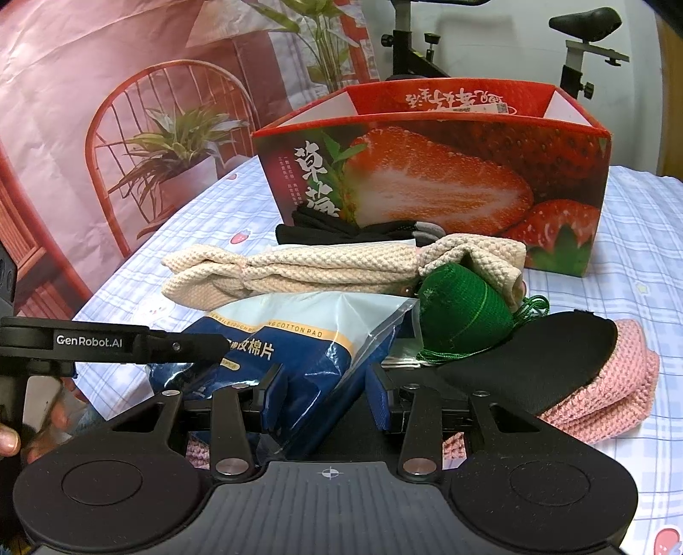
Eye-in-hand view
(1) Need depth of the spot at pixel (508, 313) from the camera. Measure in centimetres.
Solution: 16.0 centimetres
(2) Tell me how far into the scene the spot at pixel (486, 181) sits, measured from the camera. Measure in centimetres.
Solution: 20.1 centimetres
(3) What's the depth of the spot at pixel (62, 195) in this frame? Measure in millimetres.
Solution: 427 millimetres
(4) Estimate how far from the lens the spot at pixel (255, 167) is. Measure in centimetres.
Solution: 61.0 centimetres
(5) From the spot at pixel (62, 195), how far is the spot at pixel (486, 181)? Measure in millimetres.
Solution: 668 millimetres
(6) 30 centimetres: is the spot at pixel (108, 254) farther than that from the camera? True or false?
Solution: true
